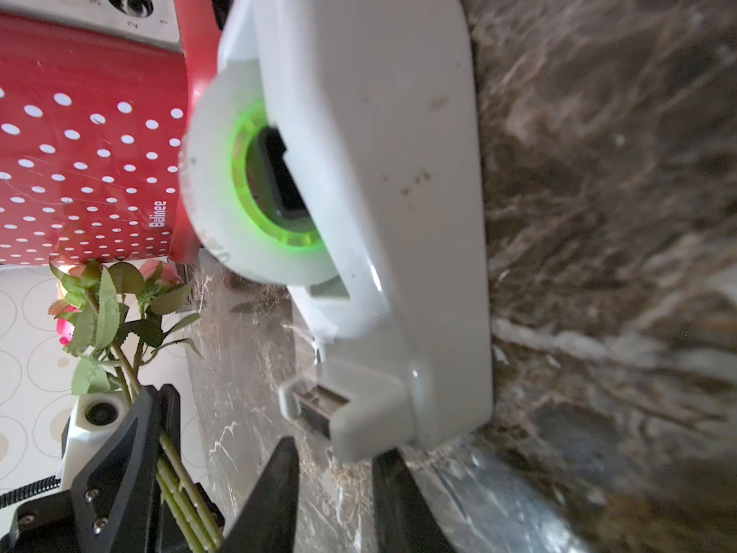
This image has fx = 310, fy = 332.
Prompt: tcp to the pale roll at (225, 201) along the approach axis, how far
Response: 1 centimetre

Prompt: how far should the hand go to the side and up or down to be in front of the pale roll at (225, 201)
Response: left: 3 centimetres; up: 7 centimetres

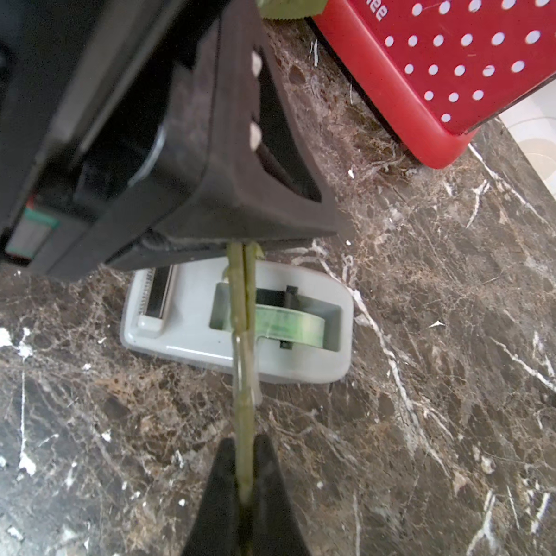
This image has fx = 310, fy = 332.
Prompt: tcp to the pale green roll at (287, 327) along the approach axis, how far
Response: 5 centimetres

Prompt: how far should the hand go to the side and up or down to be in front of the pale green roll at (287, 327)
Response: right: 2 centimetres; up: 1 centimetre

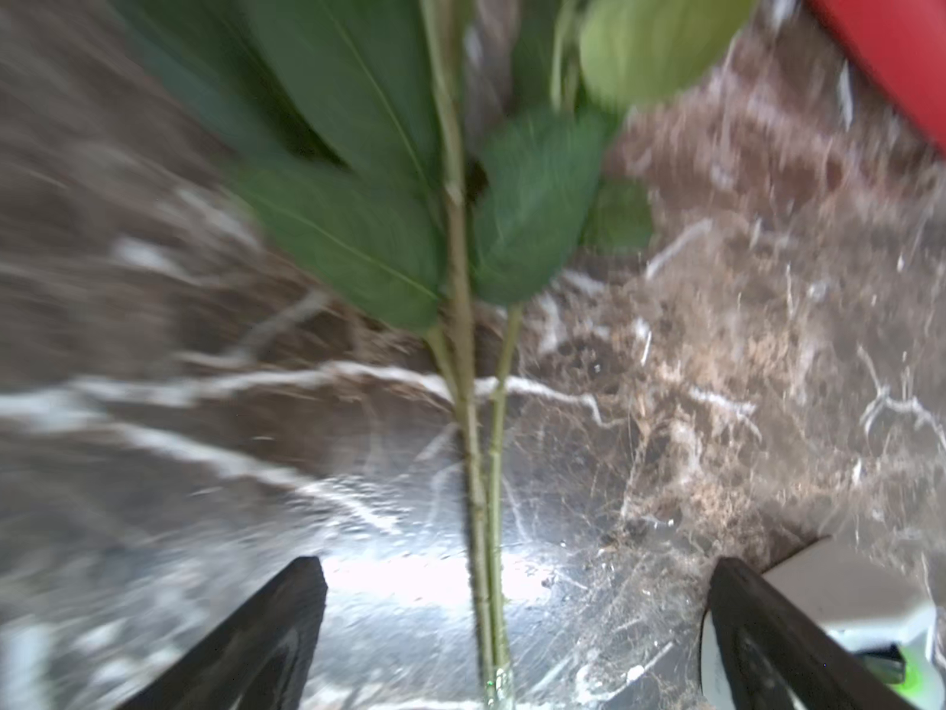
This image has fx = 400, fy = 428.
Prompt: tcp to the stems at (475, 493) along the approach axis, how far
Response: 5 centimetres

